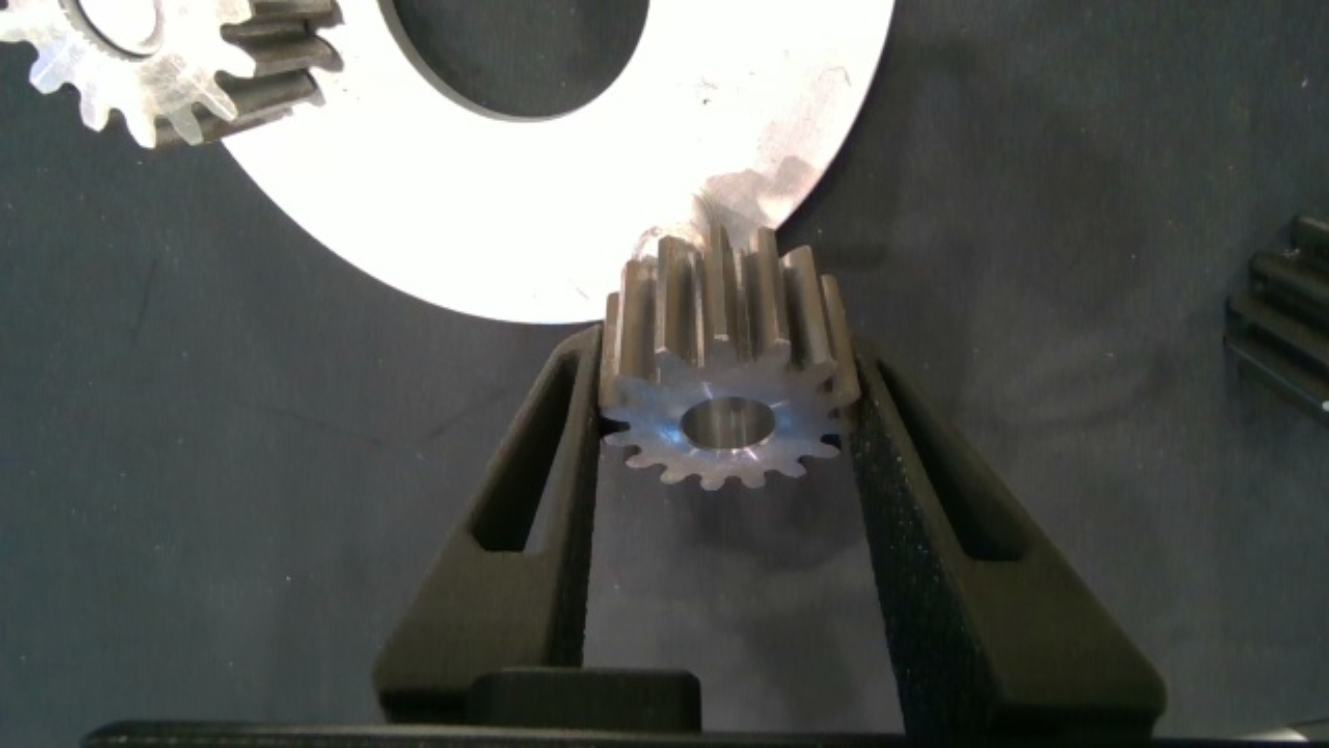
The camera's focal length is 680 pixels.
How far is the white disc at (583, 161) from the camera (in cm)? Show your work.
Physical span ≈ 12.2 cm
Opposite edges: (239, 161), (829, 161)
Apparent span = 829 - 239 = 590 px
Distance from the camera = focal length × physical span / apparent span = 680 × 12.2 / 590 = 14.1 cm
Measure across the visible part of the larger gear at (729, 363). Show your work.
Physical span ≈ 4.1 cm
Opposite edges: (729, 246), (729, 476)
Apparent span = 476 - 246 = 230 px
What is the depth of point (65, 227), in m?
0.154
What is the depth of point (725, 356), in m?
0.097
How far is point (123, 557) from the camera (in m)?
0.206
